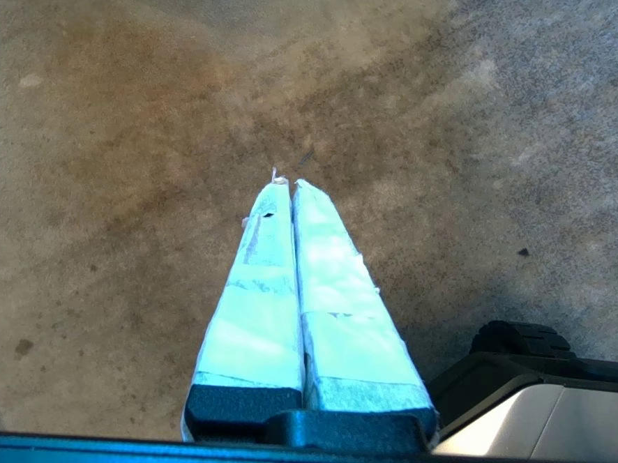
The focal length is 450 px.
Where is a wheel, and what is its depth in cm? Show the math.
Location: (517, 338)
Opposite edges: (475, 336), (567, 341)
Apparent size = sqrt((567 - 475)**2 + (341 - 336)**2) = 92 px
Actual size ~ 10.3 cm
Distance = focal length * actual size / apparent size = 450 * 10.3 / 92 = 50.4 cm
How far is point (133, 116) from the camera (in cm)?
58.0
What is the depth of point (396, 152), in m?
0.59
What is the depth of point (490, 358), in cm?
39.6
